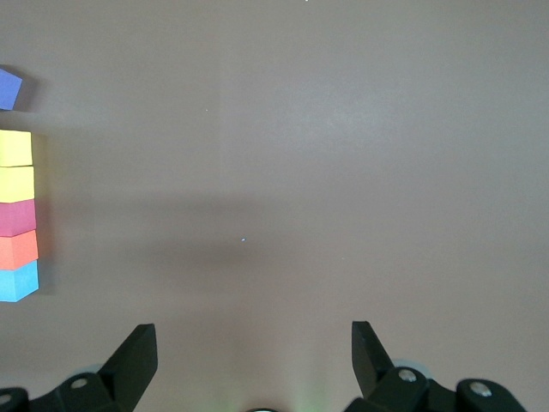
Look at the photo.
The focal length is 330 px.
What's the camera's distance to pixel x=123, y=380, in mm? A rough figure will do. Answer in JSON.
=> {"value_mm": 118}
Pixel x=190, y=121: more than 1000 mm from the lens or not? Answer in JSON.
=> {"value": false}
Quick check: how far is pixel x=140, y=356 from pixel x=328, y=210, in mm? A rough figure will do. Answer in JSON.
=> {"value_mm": 521}
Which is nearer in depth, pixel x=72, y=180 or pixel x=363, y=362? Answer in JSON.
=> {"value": "pixel x=363, y=362"}
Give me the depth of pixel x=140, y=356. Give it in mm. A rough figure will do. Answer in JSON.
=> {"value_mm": 133}
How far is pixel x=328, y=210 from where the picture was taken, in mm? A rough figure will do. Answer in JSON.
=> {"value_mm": 627}
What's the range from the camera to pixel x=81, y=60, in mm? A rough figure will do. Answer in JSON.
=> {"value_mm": 583}
